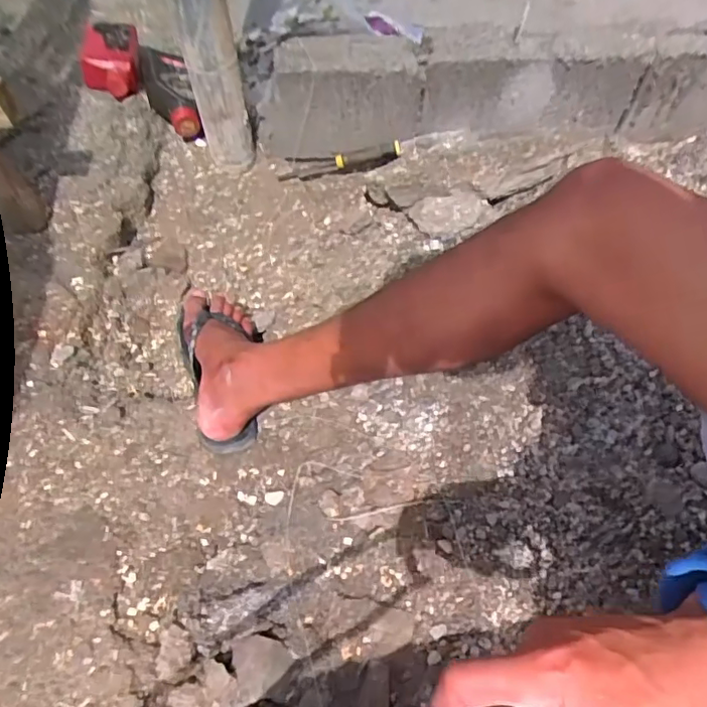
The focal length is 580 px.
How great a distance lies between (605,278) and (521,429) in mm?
321

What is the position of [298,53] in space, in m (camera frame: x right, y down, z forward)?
(-0.095, -0.518, 0.997)

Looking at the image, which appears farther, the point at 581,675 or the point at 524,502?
the point at 524,502

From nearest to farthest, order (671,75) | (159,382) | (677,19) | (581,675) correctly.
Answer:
(581,675) → (159,382) → (671,75) → (677,19)

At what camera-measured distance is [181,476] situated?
0.69 metres

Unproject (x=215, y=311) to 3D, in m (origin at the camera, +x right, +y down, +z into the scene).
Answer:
(-0.193, -0.058, 0.806)

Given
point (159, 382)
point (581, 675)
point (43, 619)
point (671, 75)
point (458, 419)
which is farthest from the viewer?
point (671, 75)

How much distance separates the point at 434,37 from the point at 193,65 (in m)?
0.43

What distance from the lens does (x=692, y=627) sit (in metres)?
0.28

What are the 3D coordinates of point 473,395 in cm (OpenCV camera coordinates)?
(15.4, 5.3, 73.6)

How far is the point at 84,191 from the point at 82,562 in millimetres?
643

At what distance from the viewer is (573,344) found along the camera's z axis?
78.7cm

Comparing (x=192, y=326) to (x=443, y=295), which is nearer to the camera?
(x=443, y=295)

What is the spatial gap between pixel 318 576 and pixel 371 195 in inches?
26.81

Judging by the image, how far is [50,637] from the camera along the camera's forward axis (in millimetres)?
564

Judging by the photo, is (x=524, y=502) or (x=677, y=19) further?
(x=677, y=19)

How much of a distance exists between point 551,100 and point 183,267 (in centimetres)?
75.3

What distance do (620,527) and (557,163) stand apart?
0.63 metres

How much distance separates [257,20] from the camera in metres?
1.47

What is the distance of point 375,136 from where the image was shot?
1156mm

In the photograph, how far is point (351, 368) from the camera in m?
0.59

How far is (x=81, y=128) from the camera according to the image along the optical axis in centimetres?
107.3

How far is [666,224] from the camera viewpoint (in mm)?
416
